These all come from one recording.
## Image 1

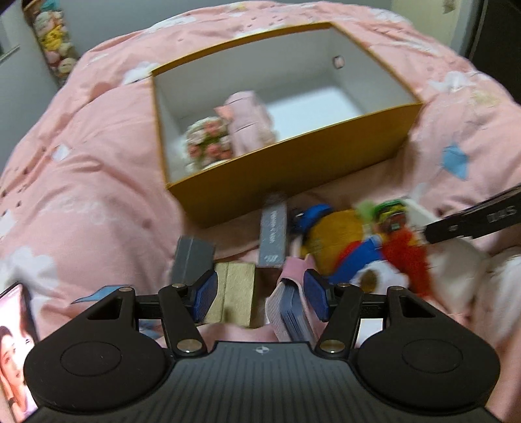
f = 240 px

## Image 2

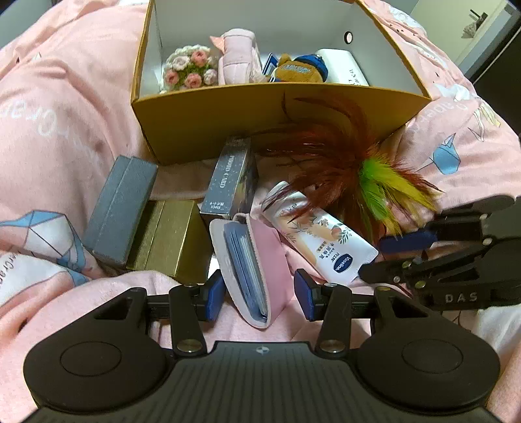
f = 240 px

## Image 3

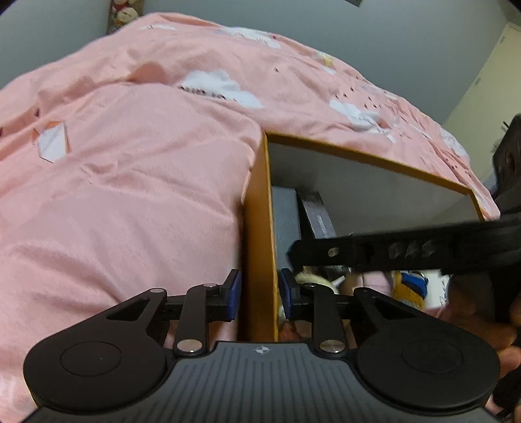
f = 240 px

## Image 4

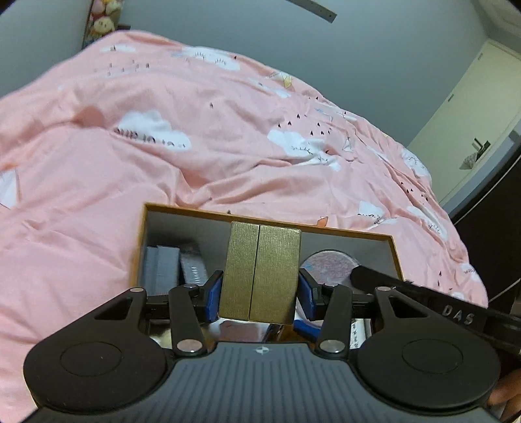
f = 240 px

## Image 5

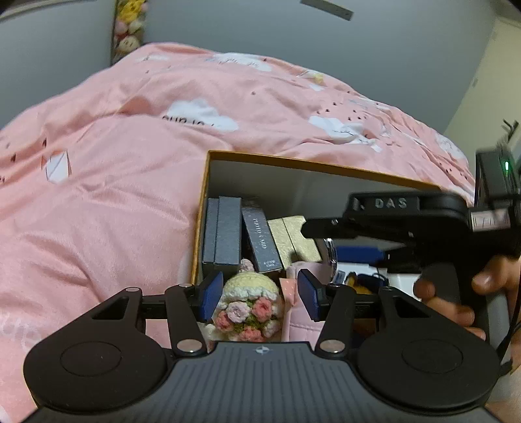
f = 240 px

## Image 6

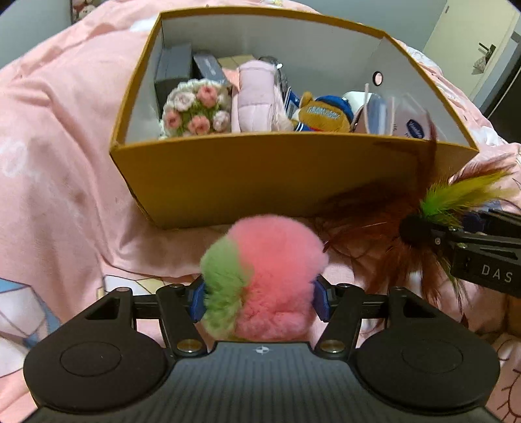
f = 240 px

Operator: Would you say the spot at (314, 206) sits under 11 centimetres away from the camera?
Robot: Nope.
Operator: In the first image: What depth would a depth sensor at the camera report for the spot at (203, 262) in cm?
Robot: About 20.2 centimetres.
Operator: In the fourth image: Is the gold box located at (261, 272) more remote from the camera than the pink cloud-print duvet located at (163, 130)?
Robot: Nope.
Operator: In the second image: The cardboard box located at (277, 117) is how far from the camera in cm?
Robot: About 20.2 centimetres.
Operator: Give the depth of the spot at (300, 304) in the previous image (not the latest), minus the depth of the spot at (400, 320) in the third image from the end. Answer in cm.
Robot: 11.6 centimetres.
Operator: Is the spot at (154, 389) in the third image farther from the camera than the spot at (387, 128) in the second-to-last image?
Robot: Nope.
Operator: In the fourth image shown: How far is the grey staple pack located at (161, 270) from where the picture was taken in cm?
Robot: About 21.3 centimetres.
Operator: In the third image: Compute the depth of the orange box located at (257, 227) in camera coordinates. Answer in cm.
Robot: About 16.0 centimetres.
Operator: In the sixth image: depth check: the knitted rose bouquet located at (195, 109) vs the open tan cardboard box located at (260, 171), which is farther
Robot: The knitted rose bouquet.
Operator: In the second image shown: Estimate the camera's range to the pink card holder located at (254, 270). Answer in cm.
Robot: About 14.3 centimetres.
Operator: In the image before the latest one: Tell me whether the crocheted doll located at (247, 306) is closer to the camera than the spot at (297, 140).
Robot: Yep.
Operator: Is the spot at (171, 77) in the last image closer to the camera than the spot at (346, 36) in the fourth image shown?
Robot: Yep.
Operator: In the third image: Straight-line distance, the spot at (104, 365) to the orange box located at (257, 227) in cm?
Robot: About 12.6 centimetres.
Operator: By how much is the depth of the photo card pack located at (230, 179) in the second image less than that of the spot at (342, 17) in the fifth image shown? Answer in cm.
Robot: 117.4 centimetres.
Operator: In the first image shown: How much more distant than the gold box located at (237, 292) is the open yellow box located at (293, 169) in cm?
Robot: About 4.2 centimetres.
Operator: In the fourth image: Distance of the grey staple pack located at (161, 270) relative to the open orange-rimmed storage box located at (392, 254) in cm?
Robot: About 27.6 centimetres.
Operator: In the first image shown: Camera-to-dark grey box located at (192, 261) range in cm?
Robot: About 19.9 centimetres.
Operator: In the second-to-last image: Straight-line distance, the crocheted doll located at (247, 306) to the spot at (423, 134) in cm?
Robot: About 114.6 centimetres.
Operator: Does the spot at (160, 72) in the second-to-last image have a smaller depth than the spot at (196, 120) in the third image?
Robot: Nope.
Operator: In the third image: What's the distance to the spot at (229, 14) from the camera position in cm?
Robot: About 135.9 centimetres.
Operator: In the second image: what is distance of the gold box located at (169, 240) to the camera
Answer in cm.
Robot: About 16.0 centimetres.
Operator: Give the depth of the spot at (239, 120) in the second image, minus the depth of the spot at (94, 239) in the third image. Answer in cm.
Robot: 9.4 centimetres.
